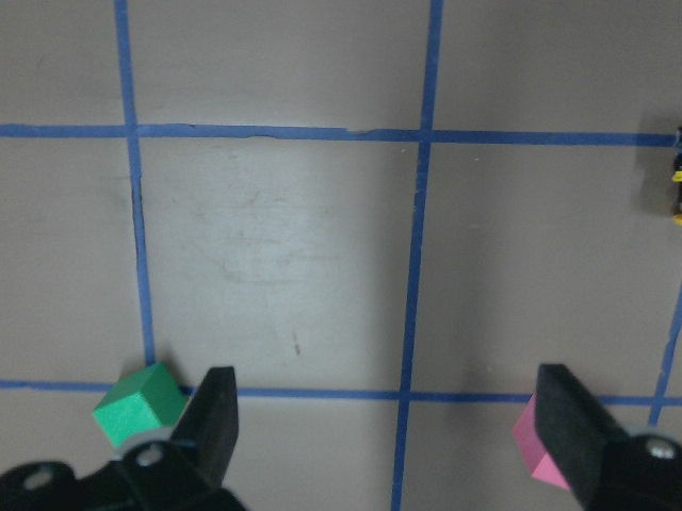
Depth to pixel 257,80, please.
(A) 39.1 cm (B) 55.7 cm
A

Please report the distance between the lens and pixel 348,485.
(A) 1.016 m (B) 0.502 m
B

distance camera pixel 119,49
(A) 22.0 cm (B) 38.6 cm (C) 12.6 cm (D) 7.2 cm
B

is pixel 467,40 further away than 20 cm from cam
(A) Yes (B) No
A

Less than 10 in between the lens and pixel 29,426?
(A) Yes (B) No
B

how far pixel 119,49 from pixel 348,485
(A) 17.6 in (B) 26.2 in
A

